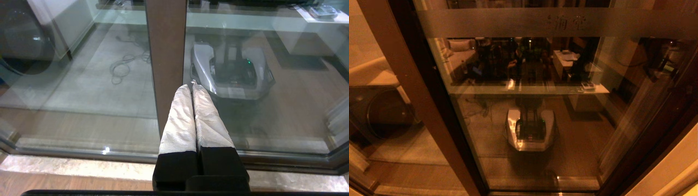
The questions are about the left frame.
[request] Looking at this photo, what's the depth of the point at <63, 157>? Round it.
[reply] 75 centimetres.
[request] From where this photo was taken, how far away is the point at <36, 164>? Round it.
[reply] 74 centimetres.
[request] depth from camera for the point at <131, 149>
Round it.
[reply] 75 centimetres.
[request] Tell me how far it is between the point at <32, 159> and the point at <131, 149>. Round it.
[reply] 42 centimetres.
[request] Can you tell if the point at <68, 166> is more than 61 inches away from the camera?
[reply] No.
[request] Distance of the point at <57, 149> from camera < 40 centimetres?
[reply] No.
